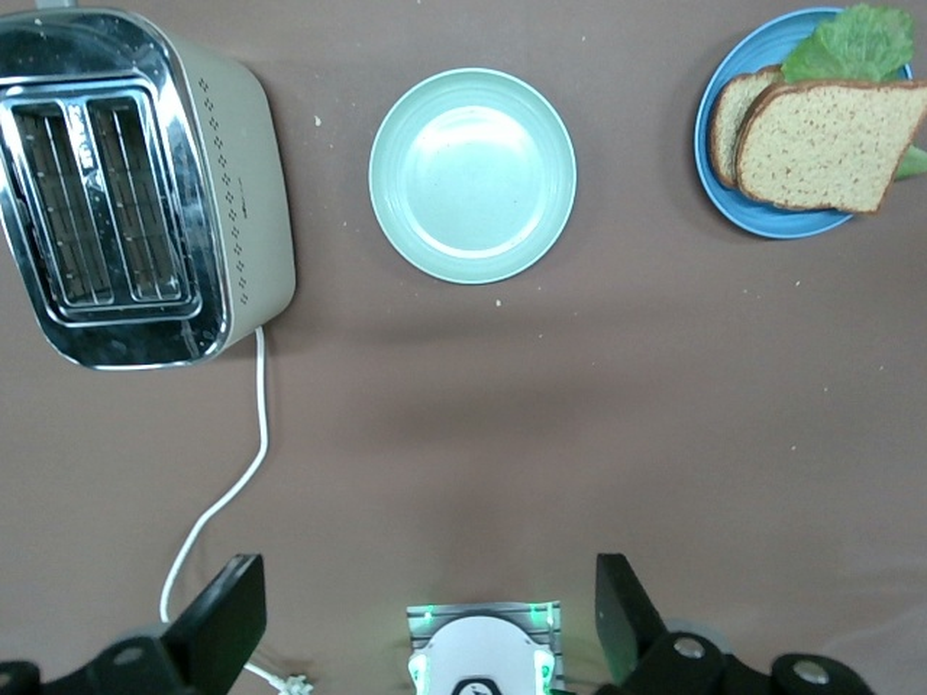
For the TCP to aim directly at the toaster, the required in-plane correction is 240 millimeters left and 145 millimeters up.
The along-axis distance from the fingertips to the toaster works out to 283 millimeters.
